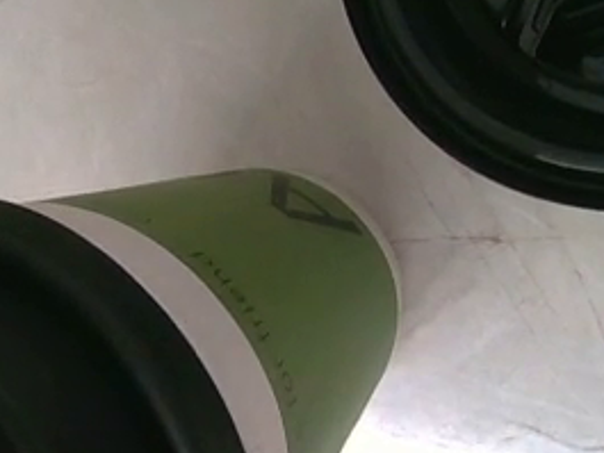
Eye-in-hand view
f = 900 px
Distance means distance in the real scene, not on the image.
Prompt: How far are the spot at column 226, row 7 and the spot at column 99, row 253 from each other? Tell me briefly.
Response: Estimated: 118mm.

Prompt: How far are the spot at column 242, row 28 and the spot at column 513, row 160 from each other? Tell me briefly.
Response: Estimated: 98mm.

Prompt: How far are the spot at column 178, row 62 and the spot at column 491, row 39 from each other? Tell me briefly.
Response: Estimated: 99mm.

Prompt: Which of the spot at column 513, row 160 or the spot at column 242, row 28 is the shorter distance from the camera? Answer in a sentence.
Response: Pretty sure it's the spot at column 513, row 160.

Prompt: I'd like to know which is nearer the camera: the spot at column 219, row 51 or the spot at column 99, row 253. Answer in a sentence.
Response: The spot at column 99, row 253 is closest.

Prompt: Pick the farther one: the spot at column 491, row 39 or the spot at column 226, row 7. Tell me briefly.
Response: The spot at column 226, row 7, I'd say.

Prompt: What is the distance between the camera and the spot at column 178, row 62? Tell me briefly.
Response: Close to 229mm.

